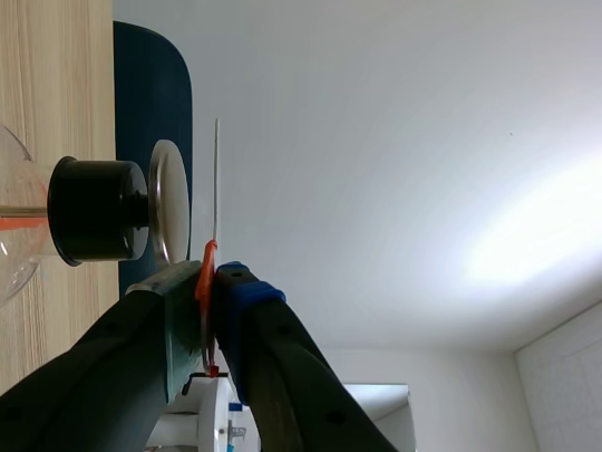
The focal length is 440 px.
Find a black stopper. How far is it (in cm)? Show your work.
Location: (97, 200)
Edge pixels: (48, 210), (147, 210)
Apparent size = 147 - 48 = 99 px
True size: about 3.3 cm
Distance from the camera = focal length * true size / apparent size = 440 * 3.3 / 99 = 14.7 cm
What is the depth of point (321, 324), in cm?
234.3
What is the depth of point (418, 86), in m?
1.080
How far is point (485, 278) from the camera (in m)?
1.846
